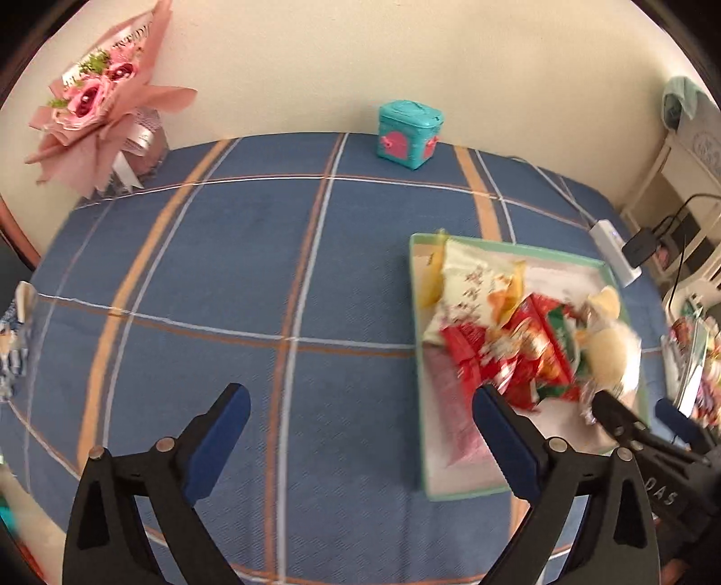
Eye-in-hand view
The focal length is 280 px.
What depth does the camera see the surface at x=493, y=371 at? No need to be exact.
16 centimeters
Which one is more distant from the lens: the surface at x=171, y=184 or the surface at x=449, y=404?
The surface at x=171, y=184
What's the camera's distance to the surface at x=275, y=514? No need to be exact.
16 centimeters
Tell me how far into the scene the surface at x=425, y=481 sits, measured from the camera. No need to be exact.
16 centimeters
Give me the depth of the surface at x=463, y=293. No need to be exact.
20 centimeters
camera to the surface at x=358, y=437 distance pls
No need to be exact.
20 centimeters
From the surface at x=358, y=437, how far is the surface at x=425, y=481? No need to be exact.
6 centimeters
